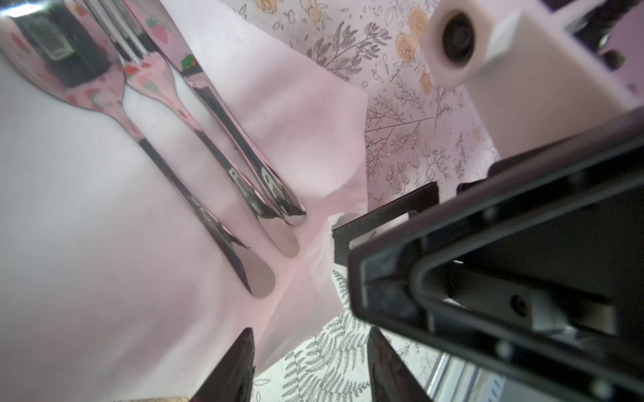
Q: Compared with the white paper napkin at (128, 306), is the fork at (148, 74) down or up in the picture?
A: Up
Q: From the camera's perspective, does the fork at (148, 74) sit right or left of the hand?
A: Left
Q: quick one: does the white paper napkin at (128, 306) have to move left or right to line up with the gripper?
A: Right
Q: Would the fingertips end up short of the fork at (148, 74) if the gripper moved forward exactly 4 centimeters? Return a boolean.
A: True
